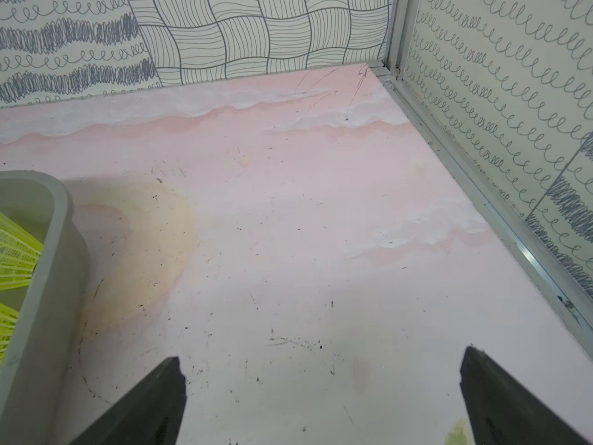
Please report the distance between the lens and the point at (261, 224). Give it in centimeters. Looks like 28 centimeters.
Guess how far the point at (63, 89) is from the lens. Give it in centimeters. Somewhere near 45 centimeters.
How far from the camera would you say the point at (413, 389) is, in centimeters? Roughly 19 centimeters.
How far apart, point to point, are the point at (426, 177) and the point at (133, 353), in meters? Approximately 0.30 meters.
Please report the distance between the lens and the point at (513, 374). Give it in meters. 0.19 meters, roughly.
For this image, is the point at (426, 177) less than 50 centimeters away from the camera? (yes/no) Yes
